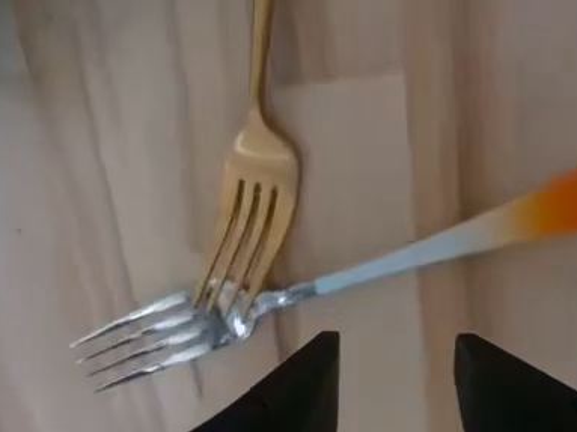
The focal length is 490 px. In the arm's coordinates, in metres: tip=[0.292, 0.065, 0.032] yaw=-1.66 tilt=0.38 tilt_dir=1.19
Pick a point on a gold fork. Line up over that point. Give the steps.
Gold fork: at (253, 166)
Going straight down, the gripper lands at: (445, 307)
Error right in the picture ≈ -0.060 m
Error up in the picture ≈ 0.042 m
Picture right, in the arm's axes = (cos(yaw), sin(yaw)) = (cos(-1.66), sin(-1.66)) = (-0.089, -0.996)
Picture up, in the arm's axes = (-sin(yaw), cos(yaw)) = (0.996, -0.089)
Move = error right · picture right + error up · picture up = -0.060 · (-0.089, -0.996) + 0.042 · (0.996, -0.089) = (0.047, 0.056) m
Target = tip + move = (0.292, 0.065) + (0.047, 0.056) = (0.339, 0.121) m
Distance to move = √(0.047² + 0.056²) = 0.073 m
Lined up before the move (within 0.02 m)? 0.073 ≥ 0.02, so no
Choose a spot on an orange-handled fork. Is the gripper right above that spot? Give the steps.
Orange-handled fork: at (402, 258)
Going straight down, the gripper lands at: (445, 307)
Error right in the picture ≈ -0.012 m
Error up in the picture ≈ 0.015 m
Picture right, in the arm's axes = (cos(yaw), sin(yaw)) = (cos(-1.66), sin(-1.66)) = (-0.089, -0.996)
Picture up, in the arm's axes = (-sin(yaw), cos(yaw)) = (0.996, -0.089)
Move = error right · picture right + error up · picture up = -0.012 · (-0.089, -0.996) + 0.015 · (0.996, -0.089) = (0.016, 0.011) m
Target = tip + move = (0.292, 0.065) + (0.016, 0.011) = (0.308, 0.076) m
Distance to move = √(0.016² + 0.011²) = 0.019 m
Lined up (within 0.02 m)? 0.019 < 0.02, so yes
